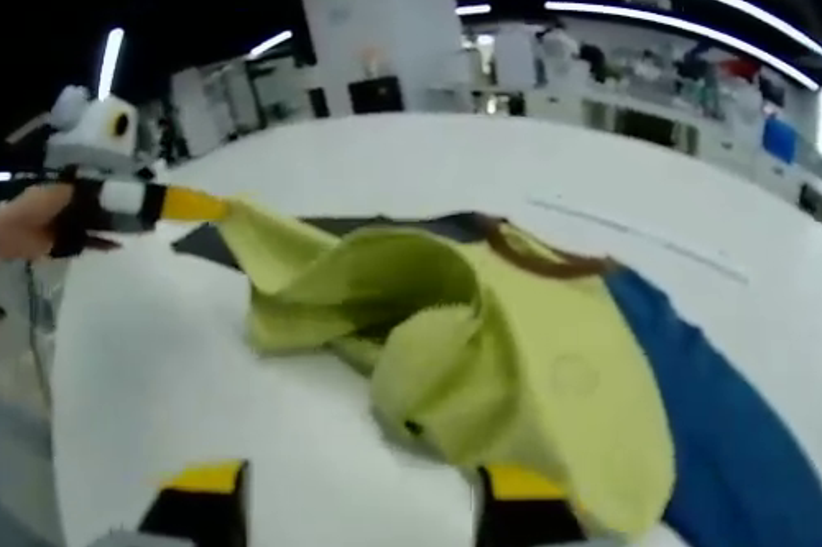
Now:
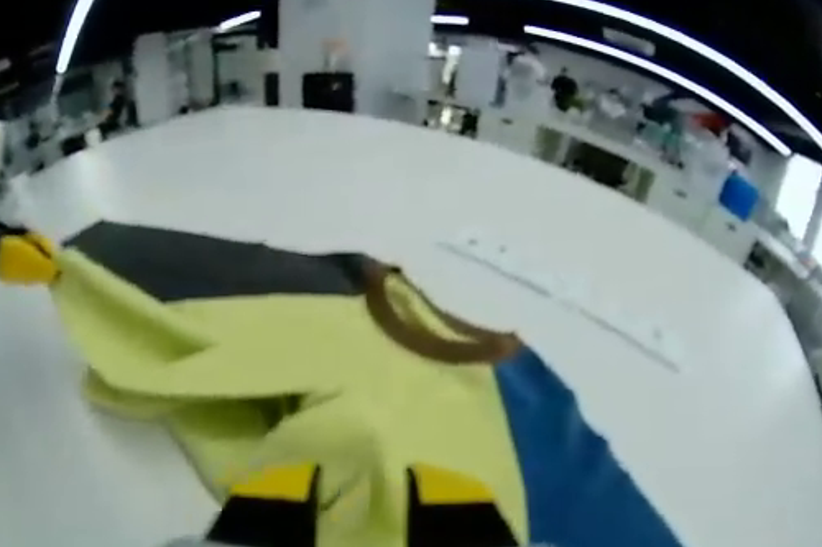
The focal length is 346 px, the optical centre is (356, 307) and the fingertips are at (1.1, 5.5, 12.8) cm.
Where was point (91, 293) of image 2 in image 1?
[262, 227]
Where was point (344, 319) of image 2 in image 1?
[475, 257]
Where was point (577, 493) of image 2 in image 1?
[687, 366]
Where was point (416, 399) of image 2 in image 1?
[544, 305]
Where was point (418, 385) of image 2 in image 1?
[544, 295]
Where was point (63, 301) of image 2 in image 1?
[233, 237]
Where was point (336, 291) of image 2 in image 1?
[460, 240]
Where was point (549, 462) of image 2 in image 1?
[659, 344]
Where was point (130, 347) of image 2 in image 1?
[305, 271]
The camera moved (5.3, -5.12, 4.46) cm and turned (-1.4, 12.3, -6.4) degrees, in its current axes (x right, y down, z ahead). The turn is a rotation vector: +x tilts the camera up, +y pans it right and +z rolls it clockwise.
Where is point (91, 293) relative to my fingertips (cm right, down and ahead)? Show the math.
Match in image 1: (262, 227)
Lens distortion: too large to triangulate
Estimated depth ≈ 18.2 cm
Right of the camera ≈ -17.8 cm
Down from the camera ≈ -1.0 cm
Offset = (right, down, depth) - fingertips = (-17.8, -1.0, 18.2) - (1.1, 5.5, 12.8) = (-18.9, -6.5, 5.4) cm
Would the fingertips close on that exact spot? no
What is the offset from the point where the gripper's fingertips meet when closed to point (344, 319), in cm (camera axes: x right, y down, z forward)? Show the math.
Match in image 1: (475, 257)
Lens distortion: small
With the camera's turn undone = (475, 257) rotated by (1.4, -12.3, 6.4) degrees = (402, 260)
Disparity in y = 260 - 319 = -59 px
Pixels from centre = 260 - 307 = -47 px
Depth = (focal length · move down - pixels from centre · move ahead) / disparity = (346 · (-5.12) - (-47) · 4.46) / (-59) = (-1771.52 - (-209.62)) / (-59) = -1561.9 / (-59) = 26.5 cm
Right of the camera = (x - centre x) · depth / focal length = (344 - 356) · 26.5 / 346 = -0.9 cm
Down from the camera = (y - centre y) · depth / focal length = (319 - 307) · 26.5 / 346 = 0.9 cm
Offset = (right, down, depth) - fingertips = (-0.9, 0.9, 26.5) - (1.1, 5.5, 12.8) = (-2.0, -4.6, 13.7) cm
Would the fingertips close on that exact spot? no
